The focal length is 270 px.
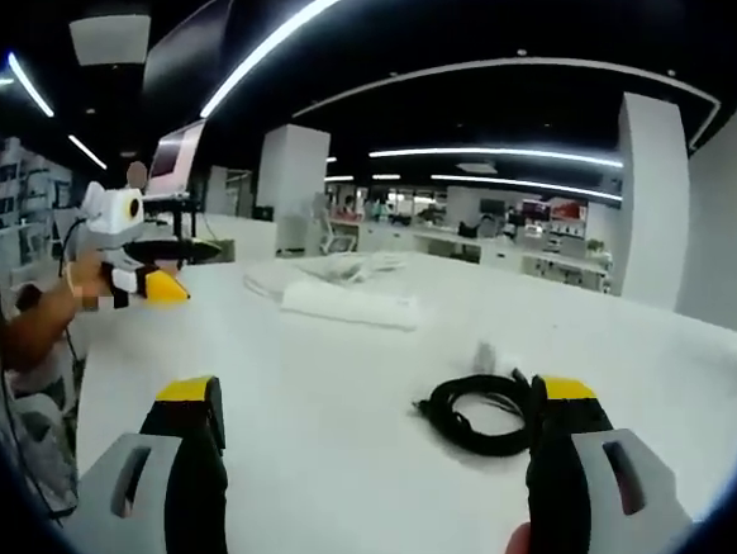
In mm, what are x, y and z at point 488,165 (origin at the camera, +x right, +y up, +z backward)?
(2256, 2093, -4387)

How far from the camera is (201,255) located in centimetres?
31.1

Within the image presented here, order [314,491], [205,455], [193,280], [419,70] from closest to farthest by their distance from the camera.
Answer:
[205,455]
[314,491]
[193,280]
[419,70]

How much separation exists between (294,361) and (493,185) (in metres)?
5.444

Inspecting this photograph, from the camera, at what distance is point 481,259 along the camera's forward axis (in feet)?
7.486

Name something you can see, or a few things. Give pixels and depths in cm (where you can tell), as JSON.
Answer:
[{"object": "black cable coil", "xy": [480, 413]}, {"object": "power strip", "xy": [350, 302], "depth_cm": 38.5}]

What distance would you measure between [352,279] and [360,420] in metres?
0.415

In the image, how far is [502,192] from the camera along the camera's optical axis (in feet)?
15.132

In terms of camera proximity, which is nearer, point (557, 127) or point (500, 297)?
point (500, 297)

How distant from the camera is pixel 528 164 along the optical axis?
3.935m

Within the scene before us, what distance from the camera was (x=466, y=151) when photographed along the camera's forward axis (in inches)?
165.50

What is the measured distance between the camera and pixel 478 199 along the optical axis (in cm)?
474.2

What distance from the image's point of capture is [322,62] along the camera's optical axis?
2537 mm

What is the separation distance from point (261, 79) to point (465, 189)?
4206 millimetres

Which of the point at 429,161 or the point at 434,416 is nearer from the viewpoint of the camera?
the point at 434,416

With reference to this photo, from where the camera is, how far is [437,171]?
16.444ft

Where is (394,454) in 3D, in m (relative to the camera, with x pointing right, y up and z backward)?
(0.017, -0.125, -0.157)

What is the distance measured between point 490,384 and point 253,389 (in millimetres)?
214
